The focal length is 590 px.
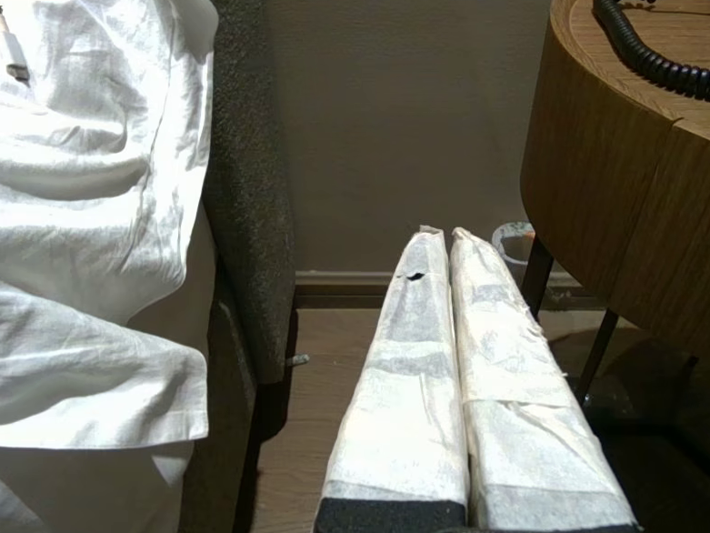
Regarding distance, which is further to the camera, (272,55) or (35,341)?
(272,55)

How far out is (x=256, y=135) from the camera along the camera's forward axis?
65.1 cm

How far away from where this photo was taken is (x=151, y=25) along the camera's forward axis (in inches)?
15.91

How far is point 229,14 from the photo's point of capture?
0.541m

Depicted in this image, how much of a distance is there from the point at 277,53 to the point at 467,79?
0.246 m

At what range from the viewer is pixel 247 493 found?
0.840m

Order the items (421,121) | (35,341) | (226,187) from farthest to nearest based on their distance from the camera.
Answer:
(421,121) → (226,187) → (35,341)

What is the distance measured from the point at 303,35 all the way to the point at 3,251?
0.543 m

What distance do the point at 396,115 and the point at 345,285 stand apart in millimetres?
356

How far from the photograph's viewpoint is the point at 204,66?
1.409 ft

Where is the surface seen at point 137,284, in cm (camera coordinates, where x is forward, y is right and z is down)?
(34.9, -12.4, 1.0)

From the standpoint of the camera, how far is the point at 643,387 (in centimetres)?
89.5

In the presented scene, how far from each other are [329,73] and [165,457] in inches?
20.94

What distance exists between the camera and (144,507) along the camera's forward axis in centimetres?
38.7

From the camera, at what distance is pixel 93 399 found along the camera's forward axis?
0.962ft

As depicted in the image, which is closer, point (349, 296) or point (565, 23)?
point (565, 23)

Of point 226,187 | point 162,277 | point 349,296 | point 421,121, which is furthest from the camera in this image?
point 349,296

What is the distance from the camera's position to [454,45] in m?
0.734

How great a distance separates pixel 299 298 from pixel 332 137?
35.3 centimetres

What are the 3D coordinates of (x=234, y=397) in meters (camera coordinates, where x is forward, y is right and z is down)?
(0.674, -0.135, 0.148)

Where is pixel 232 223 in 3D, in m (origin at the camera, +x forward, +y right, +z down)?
(0.598, -0.120, -0.043)

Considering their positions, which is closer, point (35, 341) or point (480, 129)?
point (35, 341)

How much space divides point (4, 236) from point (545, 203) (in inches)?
15.09
